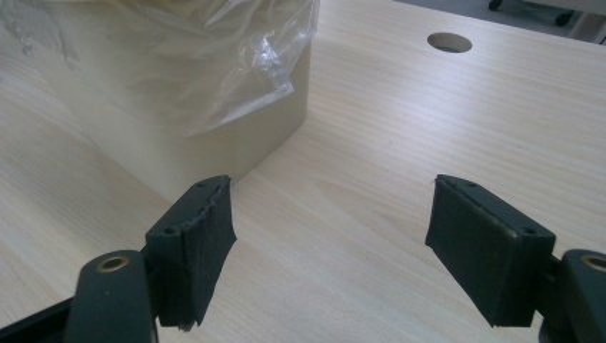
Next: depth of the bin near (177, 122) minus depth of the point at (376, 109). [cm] -12.8 cm
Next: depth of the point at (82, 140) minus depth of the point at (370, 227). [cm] 5.2 cm
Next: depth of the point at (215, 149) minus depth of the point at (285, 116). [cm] -4.9 cm
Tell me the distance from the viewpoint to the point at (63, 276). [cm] 17.9 cm
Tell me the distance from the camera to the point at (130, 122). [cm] 15.8 cm
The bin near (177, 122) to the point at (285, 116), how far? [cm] 9.8 cm
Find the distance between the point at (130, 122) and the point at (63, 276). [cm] 10.2 cm
